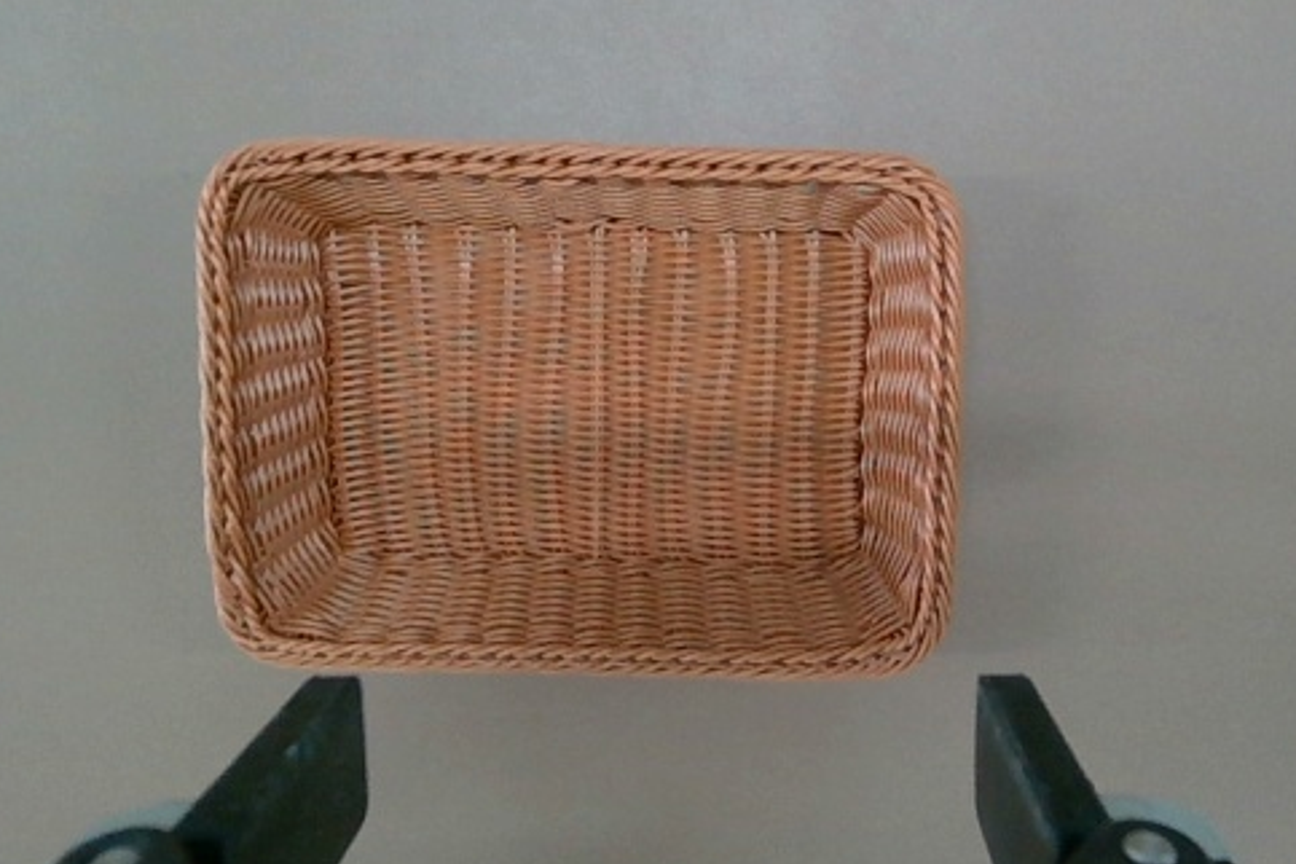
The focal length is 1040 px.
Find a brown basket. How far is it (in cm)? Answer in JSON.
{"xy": [559, 403], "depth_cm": 52.6}
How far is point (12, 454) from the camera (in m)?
0.528
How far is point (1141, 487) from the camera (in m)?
0.539
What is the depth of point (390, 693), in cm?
54.3
